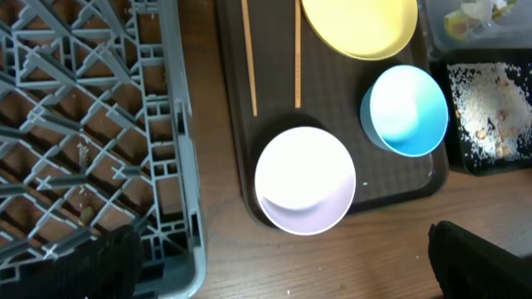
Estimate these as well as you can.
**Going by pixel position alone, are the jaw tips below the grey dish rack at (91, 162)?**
Yes.

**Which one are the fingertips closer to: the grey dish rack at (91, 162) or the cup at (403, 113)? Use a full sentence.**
Out of the grey dish rack at (91, 162) and the cup at (403, 113), the TCP is closer to the grey dish rack.

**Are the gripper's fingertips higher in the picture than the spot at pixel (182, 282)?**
Yes.

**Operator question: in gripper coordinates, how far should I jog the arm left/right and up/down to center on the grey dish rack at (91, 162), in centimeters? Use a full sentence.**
The alignment correction needed for the grey dish rack at (91, 162) in the gripper's frame is 20.3cm to the left and 9.5cm down.

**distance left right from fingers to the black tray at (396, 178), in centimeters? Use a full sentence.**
Seen from the wrist camera, the black tray at (396, 178) is offset from the fingertips by 16.1cm to the right.

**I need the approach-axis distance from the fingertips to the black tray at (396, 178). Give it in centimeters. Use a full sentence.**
The forward distance from the fingertips along the gripper's axis to the black tray at (396, 178) is 27.6cm.

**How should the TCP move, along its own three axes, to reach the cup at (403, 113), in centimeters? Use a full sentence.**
Measured from the fingertips in the tool frame, the cup at (403, 113) lies 17.5cm to the right, 9.1cm down and 32.9cm forward.

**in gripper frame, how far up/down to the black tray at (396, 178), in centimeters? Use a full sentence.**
For the arm to point straight at the black tray at (396, 178), its up/down shift in the gripper's frame is 16.8cm down.

